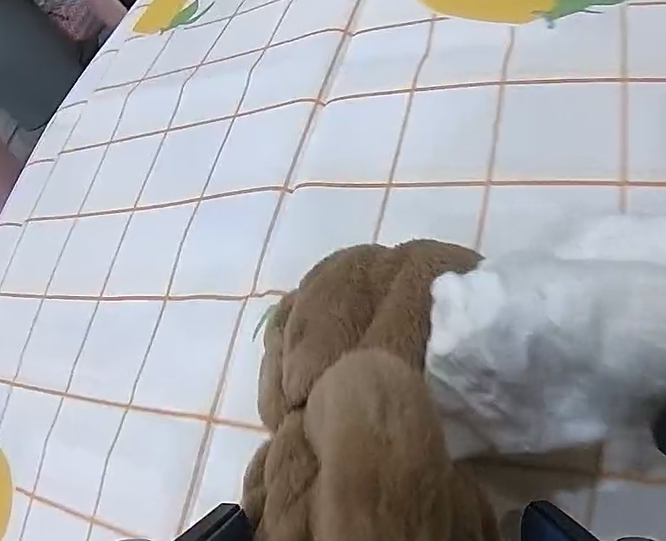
Point (578, 480) lies at roughly 130 mm from the camera.
Point (70, 81) lies at roughly 1394 mm from the camera.
Point (539, 118) lies at roughly 186 mm from the camera.
Point (471, 96) lies at roughly 204 mm from the camera.
Point (88, 490) lies at roughly 196 mm from the camera.
Point (87, 253) lies at roughly 264 mm from the camera.
